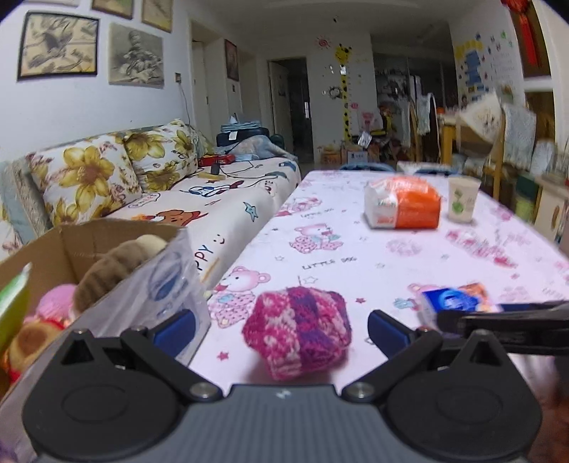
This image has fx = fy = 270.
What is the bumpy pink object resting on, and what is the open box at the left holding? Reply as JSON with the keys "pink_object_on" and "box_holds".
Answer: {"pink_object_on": "white table cover with pink patterns", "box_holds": "several rounded items in colours such as pink, brown and green"}
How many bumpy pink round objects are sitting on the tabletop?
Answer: There is one bumpy pink round object on the tabletop.
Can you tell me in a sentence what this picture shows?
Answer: A black gripper reaches over a table with a pink-patterned white cover holding a bumpy pink object and a few other items, with an open box of things on the left and a floral-cushioned sofa behind it in a living space.
How far is the pink knit ball at pixel (298, 330) from where the picture was taken? Tell me briefly.
Answer: About 15.7 centimeters from the camera.
